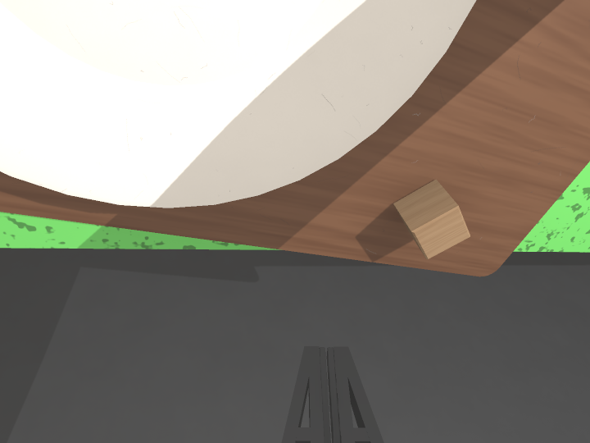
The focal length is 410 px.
the block @ (433, 219) distance to camera - 24.5cm
depth at the spot at (185, 45) - 18.3cm
depth excess of the spot at (579, 258) over the spot at (217, 68) - 76.2cm
the spot at (279, 411) vs the spot at (185, 54) nearer - the spot at (185, 54)
point-to-point distance the block @ (433, 219)–the spot at (185, 45) - 16.5cm
